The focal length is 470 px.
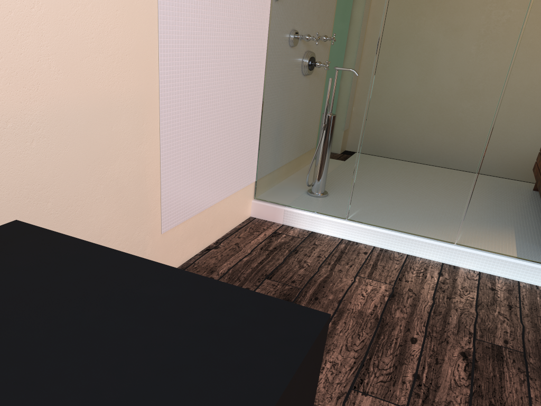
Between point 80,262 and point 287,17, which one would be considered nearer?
point 80,262

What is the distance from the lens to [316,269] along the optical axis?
8.76 feet

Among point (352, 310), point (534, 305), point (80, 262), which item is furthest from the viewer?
point (534, 305)

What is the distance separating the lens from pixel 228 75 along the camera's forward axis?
8.26ft

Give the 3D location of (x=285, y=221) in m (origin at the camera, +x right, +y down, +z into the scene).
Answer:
(0.10, 0.00, 3.22)

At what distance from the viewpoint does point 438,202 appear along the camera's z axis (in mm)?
2764

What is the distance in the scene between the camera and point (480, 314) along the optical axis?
2371mm

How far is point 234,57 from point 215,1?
33cm

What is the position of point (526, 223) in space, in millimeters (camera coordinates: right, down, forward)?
(1430, 12, 2611)

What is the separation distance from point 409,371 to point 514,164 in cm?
132

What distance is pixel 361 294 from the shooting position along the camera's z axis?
2.45 meters

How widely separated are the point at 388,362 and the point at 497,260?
1178mm

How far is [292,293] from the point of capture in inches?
95.1

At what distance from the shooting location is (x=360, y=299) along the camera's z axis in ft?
7.91

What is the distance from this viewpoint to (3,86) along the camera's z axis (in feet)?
4.45

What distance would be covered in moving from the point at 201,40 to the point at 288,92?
82 cm

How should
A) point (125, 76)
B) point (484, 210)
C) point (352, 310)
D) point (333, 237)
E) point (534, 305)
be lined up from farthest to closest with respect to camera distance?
point (333, 237) > point (484, 210) > point (534, 305) > point (352, 310) > point (125, 76)

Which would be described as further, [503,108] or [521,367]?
[503,108]

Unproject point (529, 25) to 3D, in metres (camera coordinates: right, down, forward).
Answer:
(1.26, -0.96, 2.28)

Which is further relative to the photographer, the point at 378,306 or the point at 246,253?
the point at 246,253

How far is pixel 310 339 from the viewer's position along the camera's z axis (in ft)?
2.61

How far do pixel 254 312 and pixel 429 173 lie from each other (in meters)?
2.15

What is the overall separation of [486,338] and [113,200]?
179 centimetres
